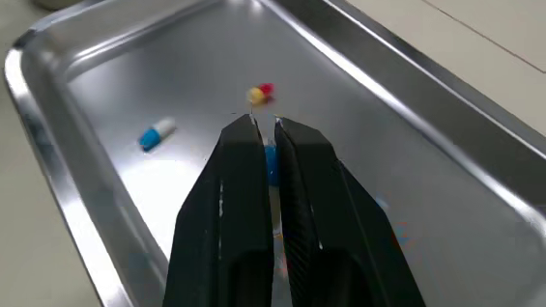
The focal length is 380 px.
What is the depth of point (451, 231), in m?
0.187
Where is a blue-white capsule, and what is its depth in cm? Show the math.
Position in the image: (162, 127)
Opposite edges: (141, 145), (173, 120)
Size in pixels = √((173 − 141)² + (145 − 120)²) = 41 px
Physical size ≈ 2.5 cm
Distance from the camera = focal length × physical size / size in pixels = 380 × 2.5 / 41 = 23.2 cm
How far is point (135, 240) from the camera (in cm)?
17.7
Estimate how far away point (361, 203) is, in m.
0.067
